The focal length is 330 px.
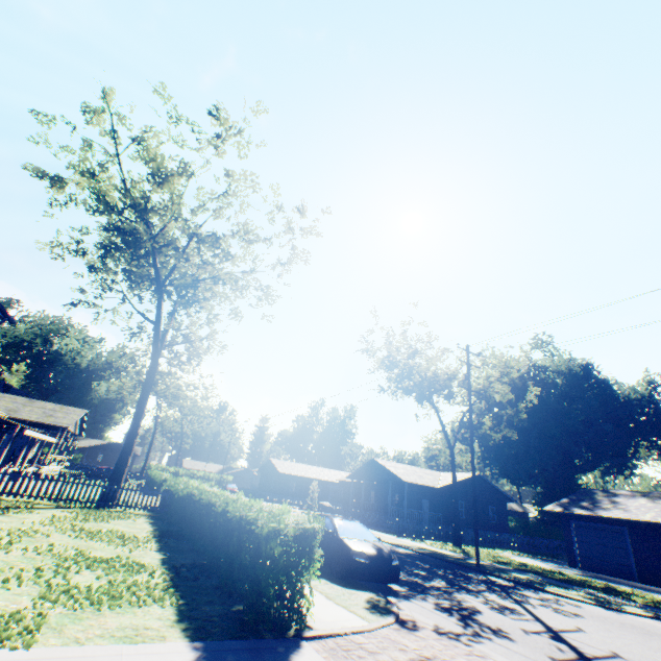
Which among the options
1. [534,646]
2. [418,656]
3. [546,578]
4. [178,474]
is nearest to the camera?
[418,656]

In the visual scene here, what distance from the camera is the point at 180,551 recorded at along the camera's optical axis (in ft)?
35.5

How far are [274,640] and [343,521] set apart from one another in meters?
6.58

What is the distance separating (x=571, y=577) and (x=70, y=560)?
2342 centimetres

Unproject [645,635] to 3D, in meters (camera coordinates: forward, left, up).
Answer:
(9.16, -8.65, -8.37)

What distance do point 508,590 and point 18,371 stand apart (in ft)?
315

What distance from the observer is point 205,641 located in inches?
202

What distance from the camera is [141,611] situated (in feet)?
19.3

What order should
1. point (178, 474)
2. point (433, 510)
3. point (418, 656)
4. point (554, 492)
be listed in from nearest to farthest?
point (418, 656) < point (433, 510) < point (554, 492) < point (178, 474)

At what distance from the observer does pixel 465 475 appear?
37.6m

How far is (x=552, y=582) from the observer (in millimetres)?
15236

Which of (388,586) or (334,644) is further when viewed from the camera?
(388,586)

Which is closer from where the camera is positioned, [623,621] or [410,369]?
[623,621]

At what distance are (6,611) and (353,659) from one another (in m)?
5.46

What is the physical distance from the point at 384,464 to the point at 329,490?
2244cm

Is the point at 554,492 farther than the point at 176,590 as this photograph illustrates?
Yes

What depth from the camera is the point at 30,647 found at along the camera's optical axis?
4267 millimetres

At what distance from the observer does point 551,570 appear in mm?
18990

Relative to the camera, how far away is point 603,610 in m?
11.4

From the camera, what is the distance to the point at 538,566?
2069 cm

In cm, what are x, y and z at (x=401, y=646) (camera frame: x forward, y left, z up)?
(590, -126, -561)

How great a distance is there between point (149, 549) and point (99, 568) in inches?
109

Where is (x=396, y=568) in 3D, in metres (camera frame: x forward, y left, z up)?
(10.07, -2.00, -7.21)
